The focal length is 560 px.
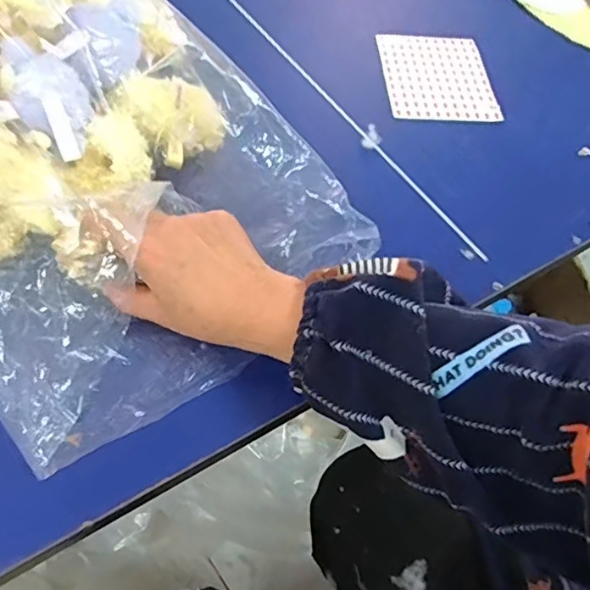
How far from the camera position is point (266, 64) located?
21.57 inches

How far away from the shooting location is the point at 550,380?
278 mm

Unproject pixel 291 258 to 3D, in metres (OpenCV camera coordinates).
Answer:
(-0.003, -0.023, 0.402)

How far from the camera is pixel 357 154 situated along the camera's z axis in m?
0.493

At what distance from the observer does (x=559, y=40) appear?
0.613m

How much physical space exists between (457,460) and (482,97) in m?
0.376

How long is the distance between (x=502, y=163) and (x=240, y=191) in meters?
0.240

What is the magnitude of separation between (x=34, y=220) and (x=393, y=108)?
0.328 meters

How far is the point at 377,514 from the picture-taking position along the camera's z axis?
0.446 meters

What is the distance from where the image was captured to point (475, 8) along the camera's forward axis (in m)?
0.617

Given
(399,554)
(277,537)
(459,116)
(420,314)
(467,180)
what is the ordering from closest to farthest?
1. (420,314)
2. (399,554)
3. (467,180)
4. (459,116)
5. (277,537)

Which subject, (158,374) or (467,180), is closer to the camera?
(158,374)

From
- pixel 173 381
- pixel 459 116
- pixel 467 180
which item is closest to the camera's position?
pixel 173 381

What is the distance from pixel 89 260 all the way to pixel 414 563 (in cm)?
32.9

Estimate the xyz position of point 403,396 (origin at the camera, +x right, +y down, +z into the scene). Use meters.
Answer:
(0.058, 0.056, 0.297)

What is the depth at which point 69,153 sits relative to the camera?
362 mm

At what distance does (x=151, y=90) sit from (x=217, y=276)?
158mm

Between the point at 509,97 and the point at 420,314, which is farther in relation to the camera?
the point at 509,97

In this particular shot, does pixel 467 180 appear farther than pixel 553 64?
No

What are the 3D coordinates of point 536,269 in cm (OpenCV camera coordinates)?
(18.2, -1.5, 43.6)

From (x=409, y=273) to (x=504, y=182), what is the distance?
0.730ft

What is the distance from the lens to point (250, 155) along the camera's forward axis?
0.375m

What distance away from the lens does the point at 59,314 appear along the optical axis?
0.360 meters
